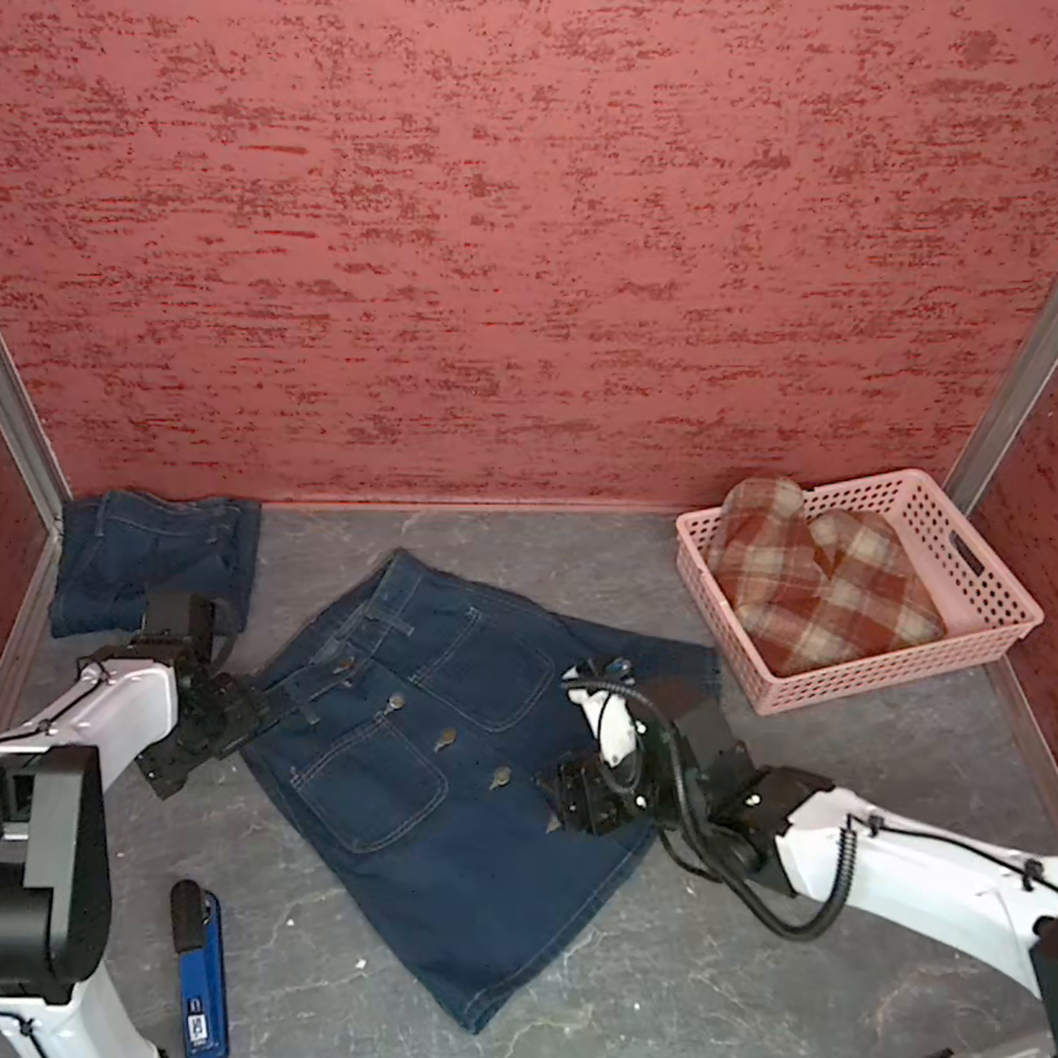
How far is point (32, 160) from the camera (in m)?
0.914
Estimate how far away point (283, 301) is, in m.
1.033
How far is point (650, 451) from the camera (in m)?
1.201
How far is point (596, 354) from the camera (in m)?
1.083
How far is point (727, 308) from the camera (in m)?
1.039
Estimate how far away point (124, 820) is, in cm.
95.3
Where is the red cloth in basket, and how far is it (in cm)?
(783, 573), 107.0 cm
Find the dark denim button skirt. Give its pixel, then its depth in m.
(104, 533), 1.135 m
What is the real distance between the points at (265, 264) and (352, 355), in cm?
14.3
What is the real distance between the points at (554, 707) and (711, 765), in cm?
36.5
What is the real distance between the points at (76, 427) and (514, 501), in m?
0.572
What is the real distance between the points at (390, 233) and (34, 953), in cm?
75.4
